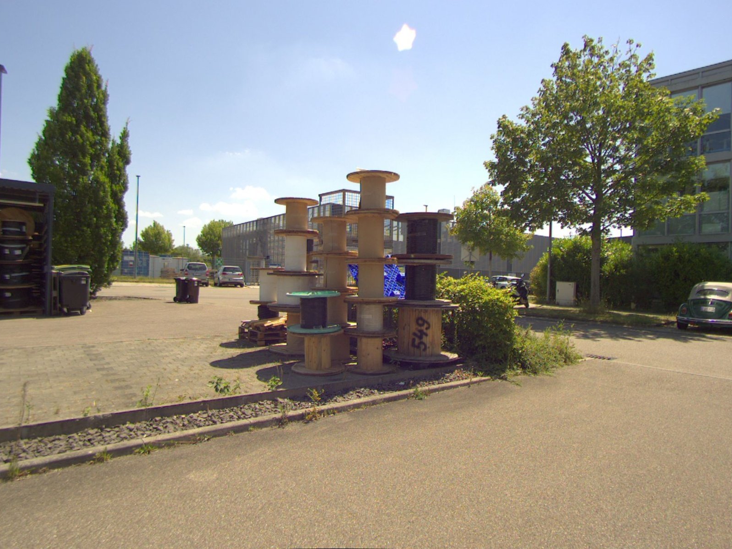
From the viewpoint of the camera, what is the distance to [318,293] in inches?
250

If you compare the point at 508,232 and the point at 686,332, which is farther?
the point at 508,232

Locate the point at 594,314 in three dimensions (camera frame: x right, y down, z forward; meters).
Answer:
(7.59, 1.30, 15.47)

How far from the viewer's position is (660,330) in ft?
42.9

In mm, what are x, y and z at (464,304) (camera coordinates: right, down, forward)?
(1722, 519, 8022)

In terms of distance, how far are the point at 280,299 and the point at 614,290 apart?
1849 cm

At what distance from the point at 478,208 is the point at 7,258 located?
24.3 m

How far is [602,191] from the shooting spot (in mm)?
20438

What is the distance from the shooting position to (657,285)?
20.1 meters

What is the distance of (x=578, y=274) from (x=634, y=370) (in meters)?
15.6

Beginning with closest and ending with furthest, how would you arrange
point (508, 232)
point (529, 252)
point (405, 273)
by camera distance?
1. point (405, 273)
2. point (508, 232)
3. point (529, 252)

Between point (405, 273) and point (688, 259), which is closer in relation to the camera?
point (405, 273)

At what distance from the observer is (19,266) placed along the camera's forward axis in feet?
40.0

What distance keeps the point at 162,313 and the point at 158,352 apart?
5815mm

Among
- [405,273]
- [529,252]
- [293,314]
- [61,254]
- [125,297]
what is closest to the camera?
[405,273]

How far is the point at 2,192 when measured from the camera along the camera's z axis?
12914mm

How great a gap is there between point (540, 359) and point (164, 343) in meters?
6.57

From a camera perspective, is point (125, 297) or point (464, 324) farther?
point (125, 297)

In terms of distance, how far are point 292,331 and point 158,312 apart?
26.5 feet

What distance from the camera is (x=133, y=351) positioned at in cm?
723

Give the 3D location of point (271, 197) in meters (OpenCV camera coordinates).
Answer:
(-1.64, -1.28, 7.71)

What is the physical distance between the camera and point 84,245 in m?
16.2

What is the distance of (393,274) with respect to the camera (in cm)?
846
